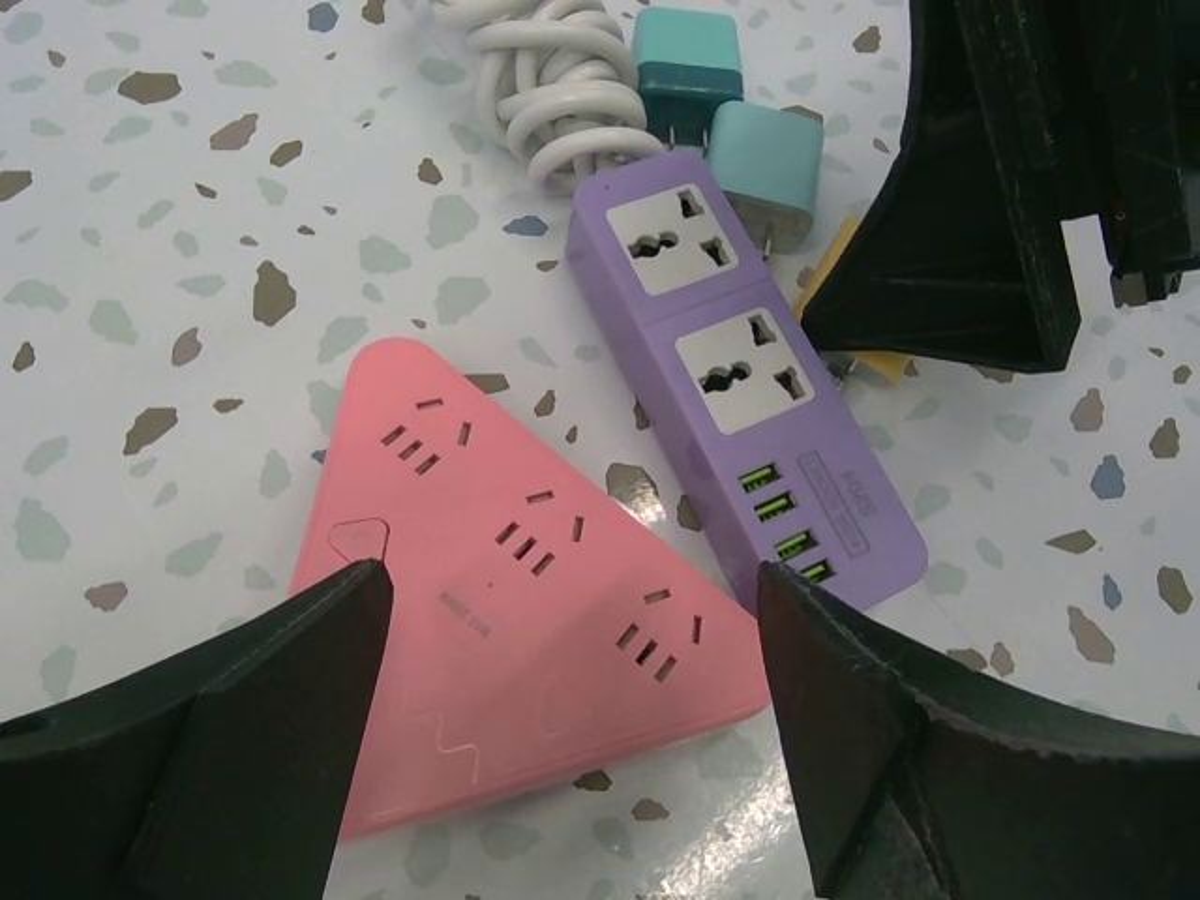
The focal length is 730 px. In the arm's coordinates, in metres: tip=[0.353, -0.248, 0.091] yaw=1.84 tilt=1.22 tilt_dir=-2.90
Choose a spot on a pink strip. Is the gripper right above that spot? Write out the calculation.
Pink strip: pixel (507, 617)
Where the gripper would land: (565, 612)
Error right in the picture ≈ -0.015 m
Error up in the picture ≈ -0.002 m
Picture right, in the arm's axes = (cos(yaw), sin(yaw)) = (cos(1.84), sin(1.84)) = (-0.266, 0.964)
Picture up, in the arm's axes = (-sin(yaw), cos(yaw)) = (-0.964, -0.266)
Move = error right * picture right + error up * picture up = -0.015 * (-0.266, 0.964) + (-0.002) * (-0.964, -0.266) = (0.006, -0.014) m
Target = tip + move = (0.353, -0.248) + (0.006, -0.014) = (0.359, -0.262) m
Distance to move = sqrt(0.006^2 + (-0.014)^2) = 0.015 m
Lined up (within 0.02 m)? 0.015 < 0.02, so yes
